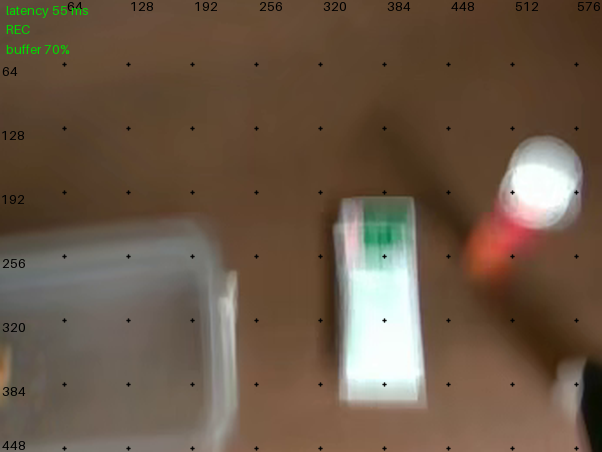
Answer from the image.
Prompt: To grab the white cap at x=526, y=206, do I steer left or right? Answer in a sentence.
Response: Pretty sure it's right.

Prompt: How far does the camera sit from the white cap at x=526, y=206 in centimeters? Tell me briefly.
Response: Roughly 28.6 centimetres from the viewpoint.

